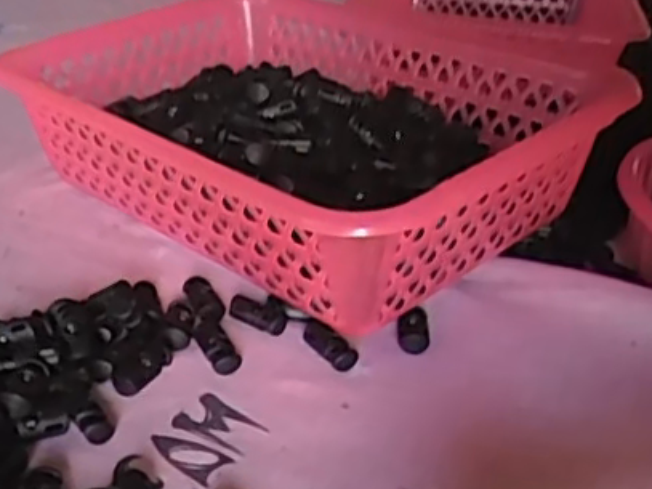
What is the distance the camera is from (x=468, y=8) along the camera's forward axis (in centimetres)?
89.6

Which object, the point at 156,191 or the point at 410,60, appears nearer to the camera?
the point at 156,191

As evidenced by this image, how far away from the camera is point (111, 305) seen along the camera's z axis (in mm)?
400

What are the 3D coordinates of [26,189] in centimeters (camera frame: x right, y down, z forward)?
(-17.2, -3.1, 52.0)

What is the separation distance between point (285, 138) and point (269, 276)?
8.1 cm

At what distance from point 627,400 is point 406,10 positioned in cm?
63.1

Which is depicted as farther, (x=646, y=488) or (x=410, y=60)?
(x=410, y=60)

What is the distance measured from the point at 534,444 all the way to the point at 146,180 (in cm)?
21.7

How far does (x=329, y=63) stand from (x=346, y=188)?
0.177 meters

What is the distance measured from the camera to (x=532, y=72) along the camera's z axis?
1.622 feet

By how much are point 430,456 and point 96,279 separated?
190mm

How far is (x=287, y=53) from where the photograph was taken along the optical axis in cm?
60.7

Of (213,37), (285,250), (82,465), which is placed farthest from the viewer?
(213,37)

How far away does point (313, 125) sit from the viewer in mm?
467

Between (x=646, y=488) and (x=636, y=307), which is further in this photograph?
(x=636, y=307)

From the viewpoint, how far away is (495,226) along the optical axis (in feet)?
1.408

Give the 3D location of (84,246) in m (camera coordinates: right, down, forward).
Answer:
(-0.126, 0.001, 0.474)

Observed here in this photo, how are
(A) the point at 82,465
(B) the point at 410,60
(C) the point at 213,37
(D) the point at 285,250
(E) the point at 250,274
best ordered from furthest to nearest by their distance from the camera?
(C) the point at 213,37 → (B) the point at 410,60 → (E) the point at 250,274 → (D) the point at 285,250 → (A) the point at 82,465

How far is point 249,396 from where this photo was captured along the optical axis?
0.377m

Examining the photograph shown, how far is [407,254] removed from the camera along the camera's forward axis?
0.381 meters

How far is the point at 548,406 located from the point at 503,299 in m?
0.072

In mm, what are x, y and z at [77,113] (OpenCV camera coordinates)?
(-119, -63, 436)

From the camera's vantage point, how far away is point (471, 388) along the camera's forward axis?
39.8 centimetres
